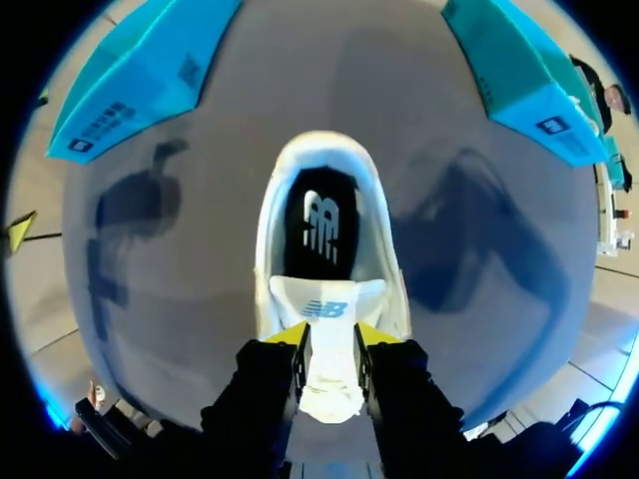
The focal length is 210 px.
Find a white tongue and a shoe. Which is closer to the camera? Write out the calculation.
White tongue: at (331, 304), depth: about 11.1 cm
Shoe: at (326, 268), depth: about 17.7 cm
Compare the depths: 11.1 < 17.7
Answer: white tongue
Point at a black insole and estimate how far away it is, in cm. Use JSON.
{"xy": [320, 215], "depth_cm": 16.9}
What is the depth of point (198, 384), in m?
0.228
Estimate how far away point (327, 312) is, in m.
0.112
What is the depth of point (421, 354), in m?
0.075
